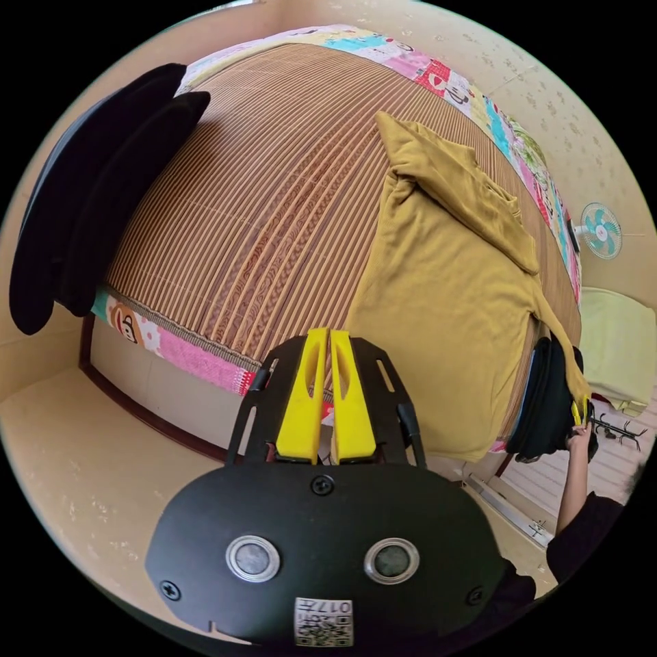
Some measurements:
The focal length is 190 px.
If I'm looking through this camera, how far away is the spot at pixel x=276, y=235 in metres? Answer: Approximately 0.238 meters
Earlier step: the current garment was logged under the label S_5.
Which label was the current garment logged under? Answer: S_5
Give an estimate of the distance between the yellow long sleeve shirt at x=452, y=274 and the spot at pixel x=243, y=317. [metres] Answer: Approximately 0.344 meters
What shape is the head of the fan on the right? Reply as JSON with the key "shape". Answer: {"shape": "round"}
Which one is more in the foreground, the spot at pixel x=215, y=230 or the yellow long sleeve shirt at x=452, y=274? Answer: The spot at pixel x=215, y=230
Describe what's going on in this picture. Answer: A gripper with yellow jaws is held over a bed covered with a striped mat, where a mustard-yellow garment is spread out. Dark items lie at the left and right ends of the bed. On the right, a person's arm reaches toward the end of a yellow sleeve, with a fan in the background.
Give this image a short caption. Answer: Handling a mustard-yellow top on a bed
